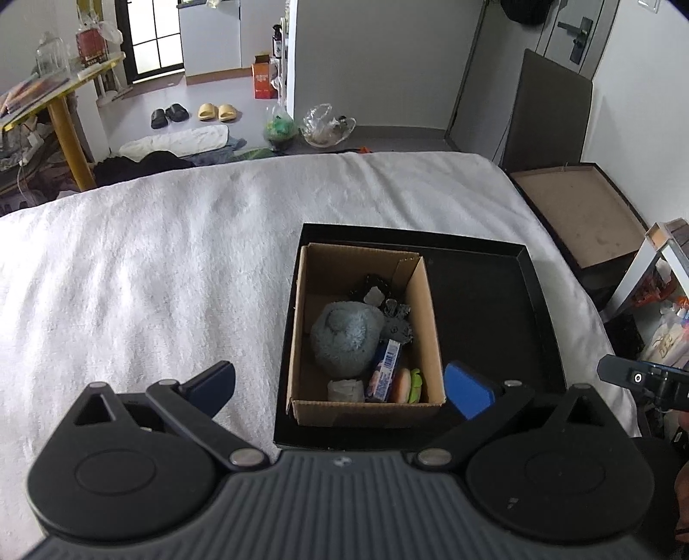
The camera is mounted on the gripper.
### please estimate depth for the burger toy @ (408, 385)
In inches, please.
12.9 inches

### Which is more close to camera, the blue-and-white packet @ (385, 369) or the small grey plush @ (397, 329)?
The blue-and-white packet

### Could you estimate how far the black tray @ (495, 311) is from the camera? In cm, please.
47.0 centimeters

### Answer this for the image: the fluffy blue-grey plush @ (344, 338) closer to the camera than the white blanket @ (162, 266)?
Yep

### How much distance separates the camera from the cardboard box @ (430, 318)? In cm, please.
34.8 centimeters

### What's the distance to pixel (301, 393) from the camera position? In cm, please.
35.6 centimeters

